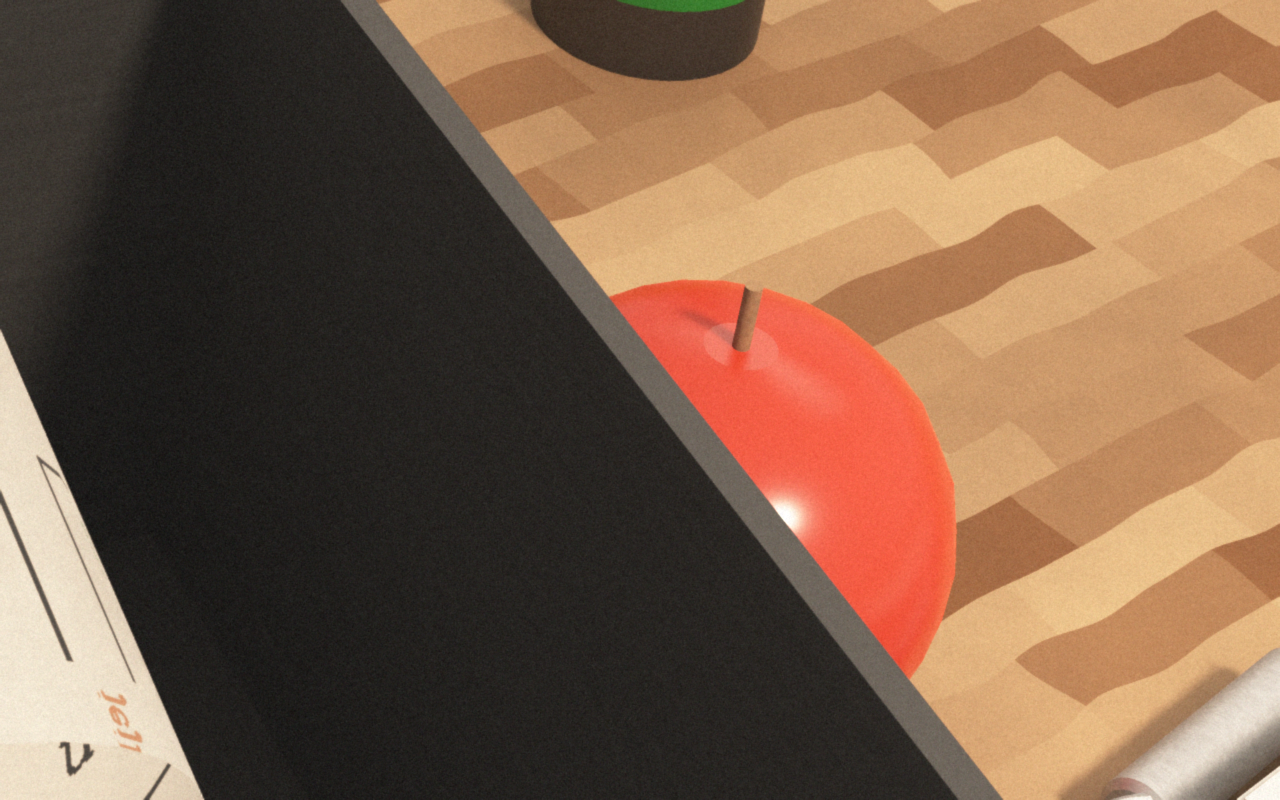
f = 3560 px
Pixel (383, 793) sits 0.46 metres from the camera.
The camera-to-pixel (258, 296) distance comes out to 0.47 metres.
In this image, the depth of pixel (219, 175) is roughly 0.47 metres.
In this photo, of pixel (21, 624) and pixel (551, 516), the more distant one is pixel (551, 516).
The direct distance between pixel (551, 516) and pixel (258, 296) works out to 0.08 metres.
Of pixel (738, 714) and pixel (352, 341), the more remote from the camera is pixel (352, 341).
